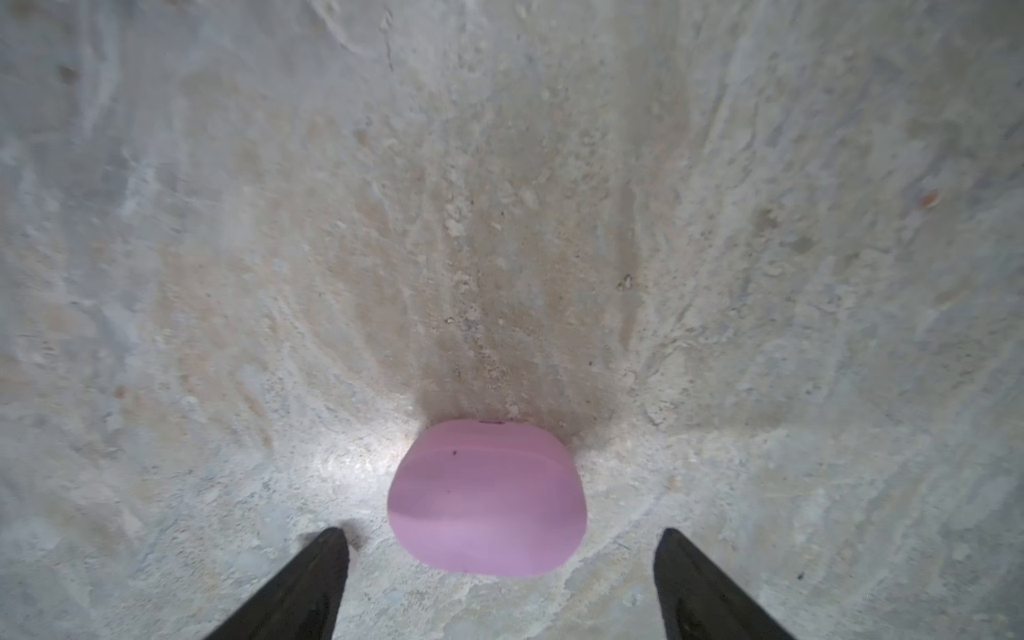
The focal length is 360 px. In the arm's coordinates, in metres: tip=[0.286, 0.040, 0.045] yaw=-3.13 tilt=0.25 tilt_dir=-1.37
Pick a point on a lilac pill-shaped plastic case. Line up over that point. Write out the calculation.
Lilac pill-shaped plastic case: pixel (486, 500)
Spot straight below the gripper: (499, 520)
Offset right in the picture ~ -0.004 m
Offset up in the picture ~ 0.005 m
Picture right, in the arm's axes = (cos(yaw), sin(yaw)) = (cos(-3.13), sin(-3.13)) = (-1.000, -0.012)
Picture up, in the arm's axes = (-sin(yaw), cos(yaw)) = (0.012, -1.000)
Move = offset right * picture right + offset up * picture up = -0.004 * (-1.000, -0.012) + 0.005 * (0.012, -1.000) = (0.004, -0.005) m
Target = tip + move = (0.286, 0.040) + (0.004, -0.005) = (0.290, 0.035) m
Length of the move = sqrt(0.004**2 + (-0.005)**2) = 0.006 m
Lined up to begin with (within 0.02 m)? 0.006 < 0.02, so yes
